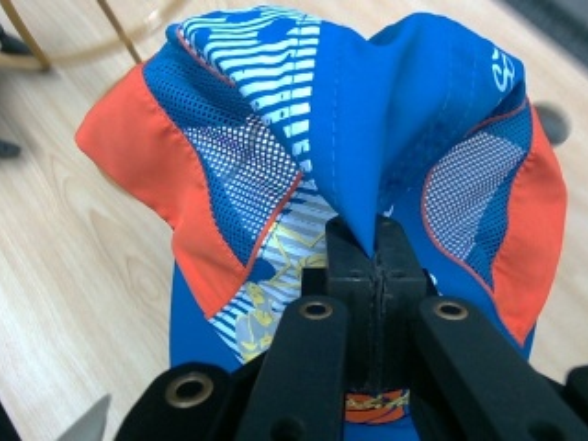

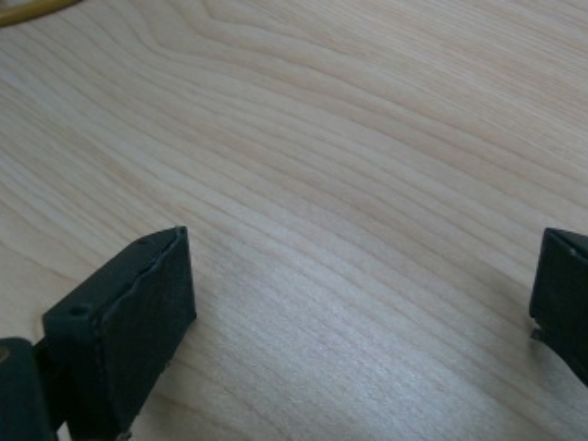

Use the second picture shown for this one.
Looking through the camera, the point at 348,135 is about 0.132 m away.
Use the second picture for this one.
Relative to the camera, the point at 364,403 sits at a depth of 0.092 m.
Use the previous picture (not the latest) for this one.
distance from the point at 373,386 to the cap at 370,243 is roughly 0.031 m
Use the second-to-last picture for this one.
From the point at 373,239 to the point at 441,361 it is 0.037 m.
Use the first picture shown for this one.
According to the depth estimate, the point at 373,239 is 0.093 m from the camera.
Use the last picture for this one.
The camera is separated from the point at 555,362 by 0.092 m.
